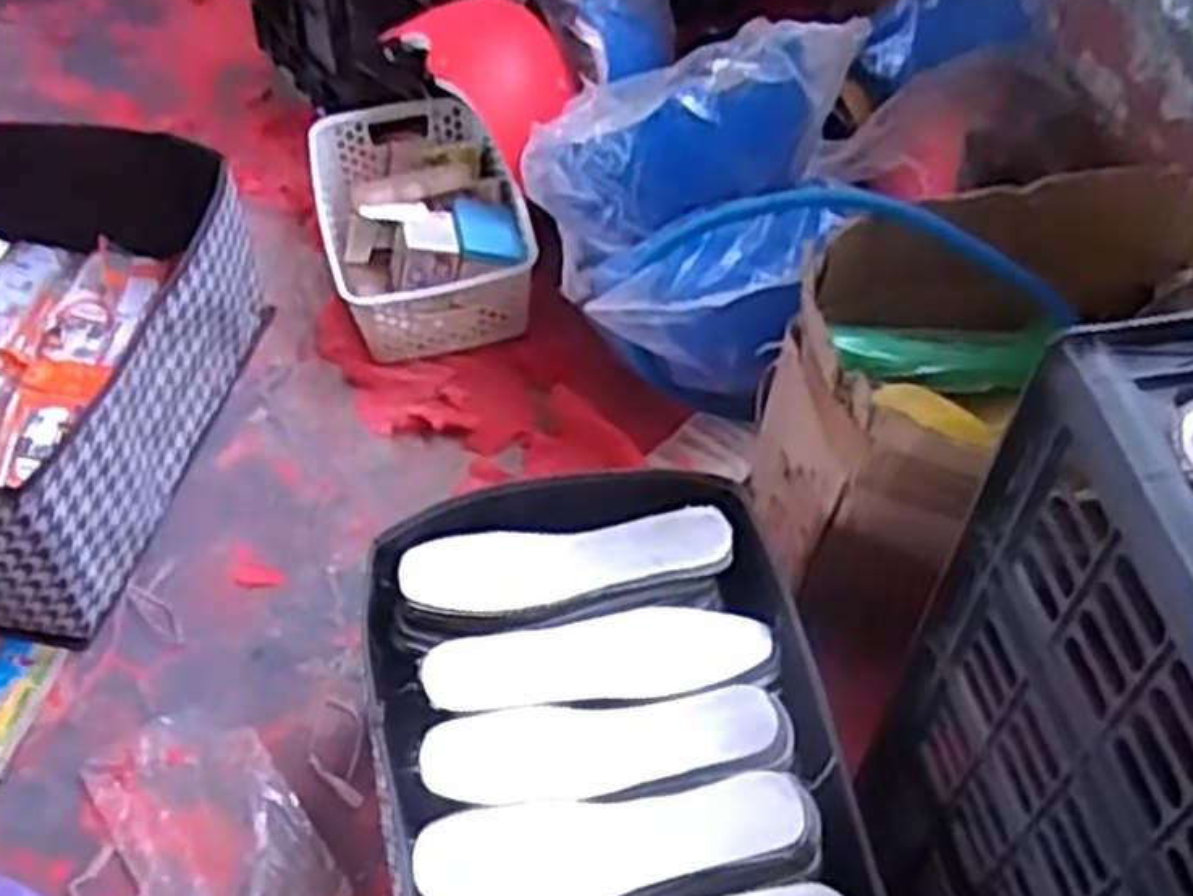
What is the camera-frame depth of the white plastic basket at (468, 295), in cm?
121.4
